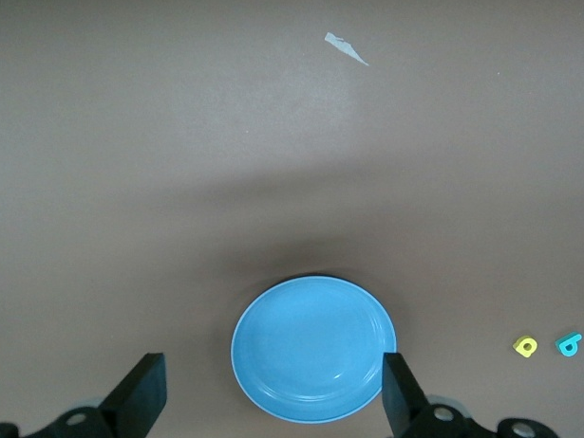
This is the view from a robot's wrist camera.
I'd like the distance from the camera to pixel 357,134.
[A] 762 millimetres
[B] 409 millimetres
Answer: B
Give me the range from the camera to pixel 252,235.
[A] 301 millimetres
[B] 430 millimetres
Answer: B
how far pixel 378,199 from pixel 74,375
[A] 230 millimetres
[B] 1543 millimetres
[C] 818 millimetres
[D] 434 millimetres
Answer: D
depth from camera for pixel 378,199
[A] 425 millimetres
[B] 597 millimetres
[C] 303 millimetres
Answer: A
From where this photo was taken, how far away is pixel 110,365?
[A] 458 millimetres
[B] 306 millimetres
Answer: A
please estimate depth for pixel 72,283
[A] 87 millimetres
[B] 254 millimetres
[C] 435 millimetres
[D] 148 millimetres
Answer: C
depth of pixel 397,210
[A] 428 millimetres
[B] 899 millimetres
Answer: A
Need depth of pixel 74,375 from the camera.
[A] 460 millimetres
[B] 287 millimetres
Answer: A
